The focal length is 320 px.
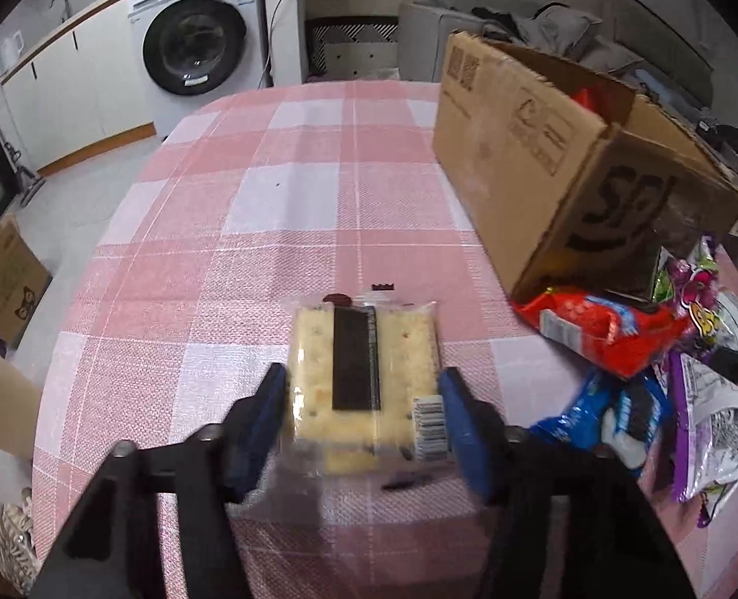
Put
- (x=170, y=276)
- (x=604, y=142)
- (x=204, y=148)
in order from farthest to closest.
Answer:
1. (x=204, y=148)
2. (x=170, y=276)
3. (x=604, y=142)

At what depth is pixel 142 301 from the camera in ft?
0.541

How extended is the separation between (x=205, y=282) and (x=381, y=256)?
108 mm

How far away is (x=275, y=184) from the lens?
236mm

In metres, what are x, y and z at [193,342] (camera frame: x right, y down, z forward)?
(-0.094, 0.023, 0.152)

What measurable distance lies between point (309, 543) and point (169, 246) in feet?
0.667

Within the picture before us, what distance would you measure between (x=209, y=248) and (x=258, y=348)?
0.289ft

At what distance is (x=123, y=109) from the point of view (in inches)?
52.41

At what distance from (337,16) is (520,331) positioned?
2.351 metres

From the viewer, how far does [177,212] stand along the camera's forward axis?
21.8 centimetres

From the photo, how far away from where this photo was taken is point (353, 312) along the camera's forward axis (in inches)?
5.14

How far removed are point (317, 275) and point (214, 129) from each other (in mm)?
279

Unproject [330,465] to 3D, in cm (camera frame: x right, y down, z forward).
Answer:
(-1.3, 5.8, 10.0)

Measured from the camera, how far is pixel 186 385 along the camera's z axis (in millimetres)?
137

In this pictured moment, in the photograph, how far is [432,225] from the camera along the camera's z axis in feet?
0.679

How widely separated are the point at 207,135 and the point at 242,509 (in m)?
0.369

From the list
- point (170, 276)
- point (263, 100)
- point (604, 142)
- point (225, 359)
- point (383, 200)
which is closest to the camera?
point (604, 142)

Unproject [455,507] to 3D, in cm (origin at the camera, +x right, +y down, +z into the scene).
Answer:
(3.5, 8.5, 10.7)

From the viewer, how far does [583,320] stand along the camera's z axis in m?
0.122

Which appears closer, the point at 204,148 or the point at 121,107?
the point at 204,148

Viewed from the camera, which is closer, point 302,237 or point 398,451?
point 398,451

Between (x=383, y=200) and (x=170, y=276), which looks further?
(x=383, y=200)

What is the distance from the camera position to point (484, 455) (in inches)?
2.75
